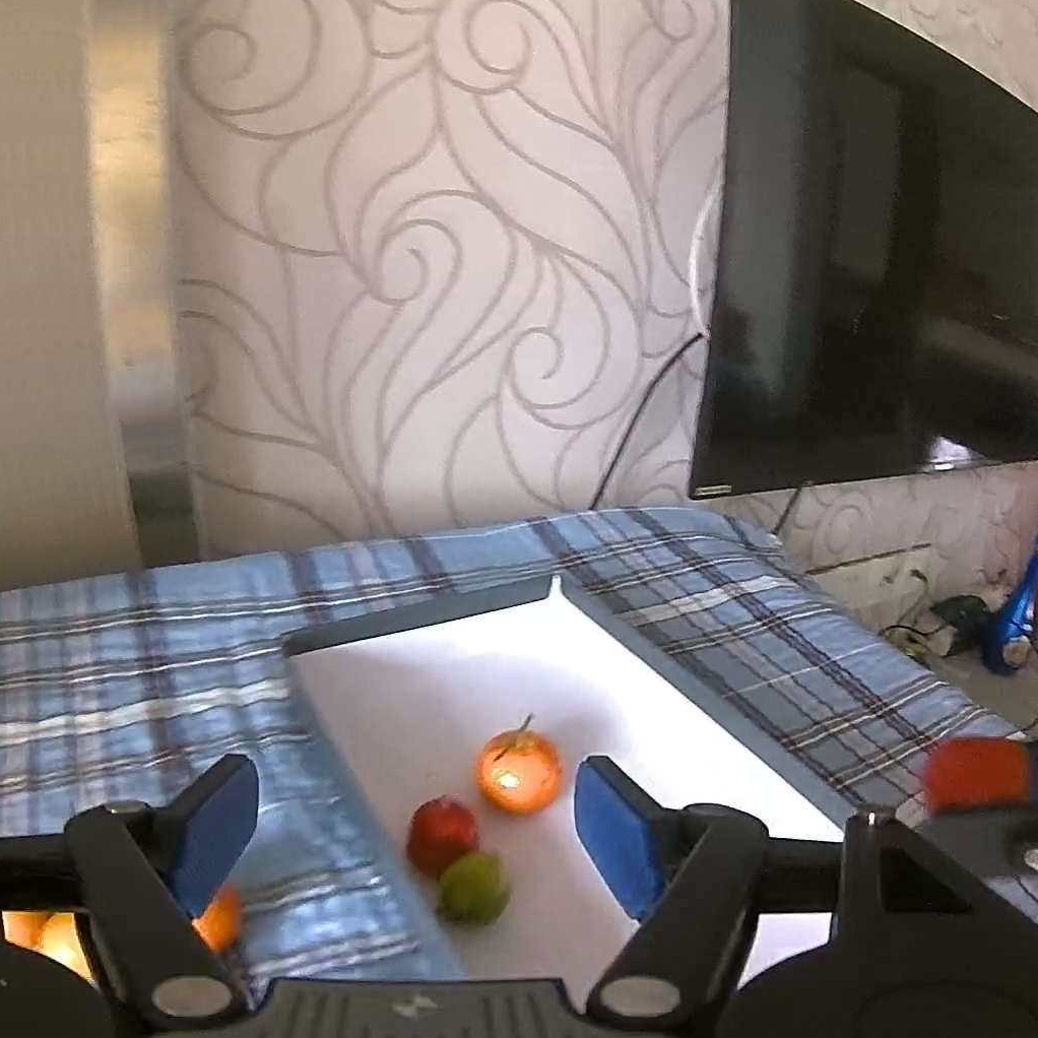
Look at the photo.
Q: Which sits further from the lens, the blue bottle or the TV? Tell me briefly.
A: Looks like the blue bottle.
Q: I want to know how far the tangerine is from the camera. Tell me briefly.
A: That's 12 in.
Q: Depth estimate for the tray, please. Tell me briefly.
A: About 16 in.
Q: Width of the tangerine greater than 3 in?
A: no
